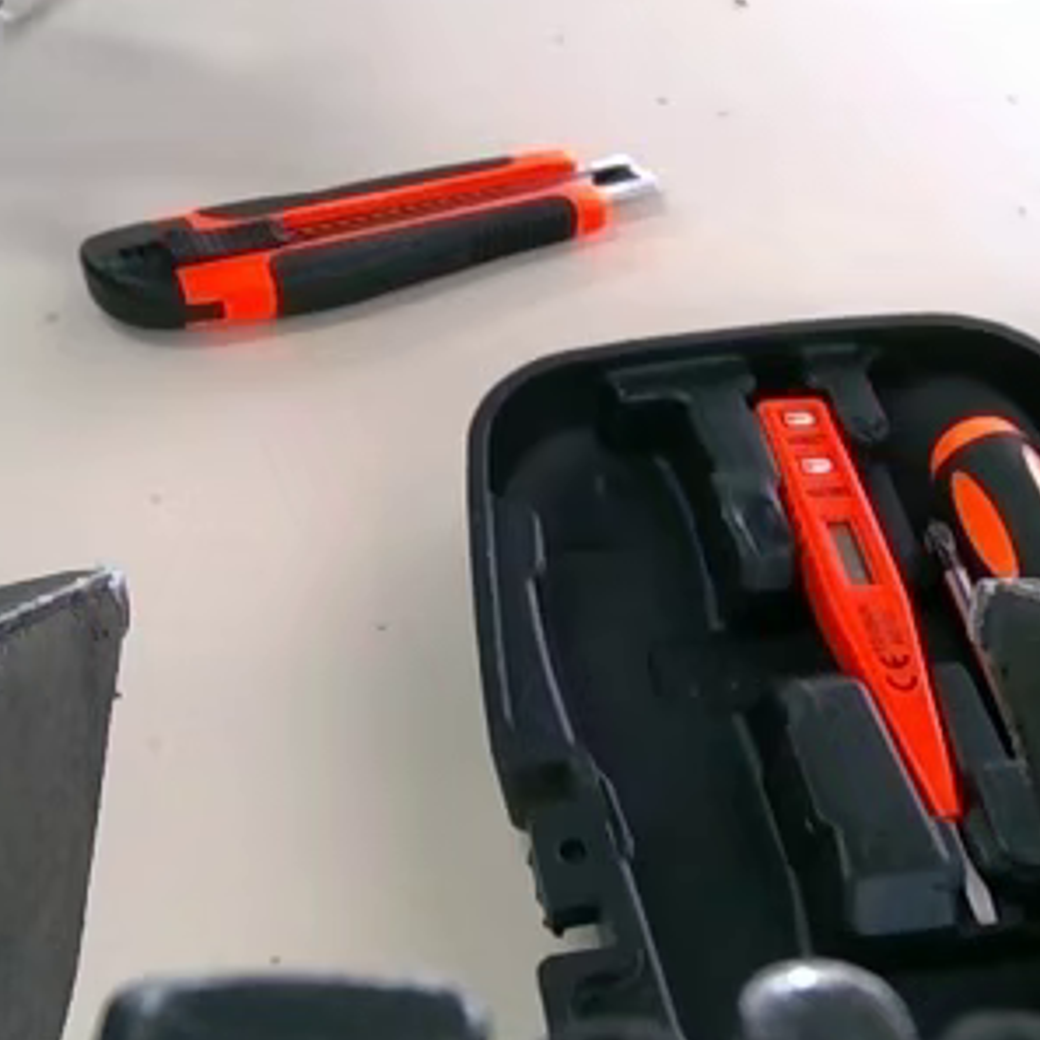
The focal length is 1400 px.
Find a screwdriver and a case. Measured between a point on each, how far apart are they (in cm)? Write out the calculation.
Screwdriver: at (295, 253), depth ≈ 34.0 cm
Case: at (716, 810), depth ≈ 25.7 cm
Offset in the image plane ≈ 15.0 cm
Depth offset = 34.0 − 25.7 = 8.3 cm
Distance = √(offset in the image plane² + depth offset²) = √(15.0² + 8.3²) = 17.1 cm
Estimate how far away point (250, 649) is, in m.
0.277
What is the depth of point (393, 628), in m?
0.280
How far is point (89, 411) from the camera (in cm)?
32.3
